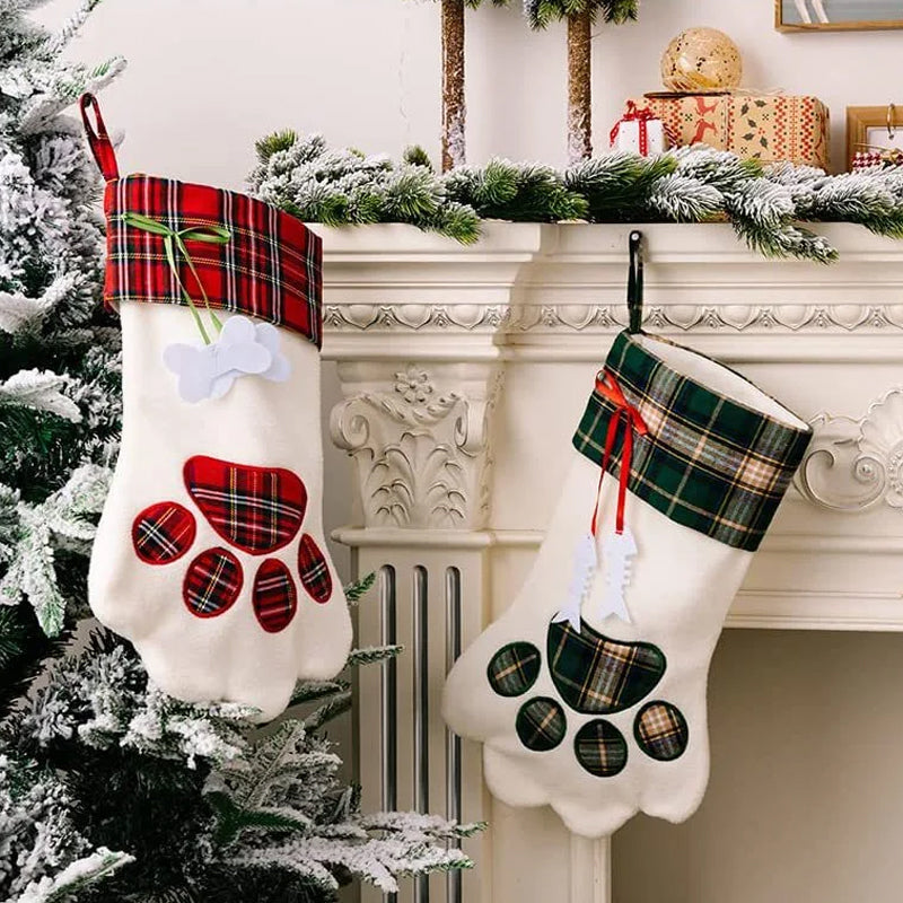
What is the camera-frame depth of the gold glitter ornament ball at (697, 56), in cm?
140.9
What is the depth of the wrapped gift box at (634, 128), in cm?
134.5
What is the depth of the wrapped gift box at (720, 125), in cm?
134.7
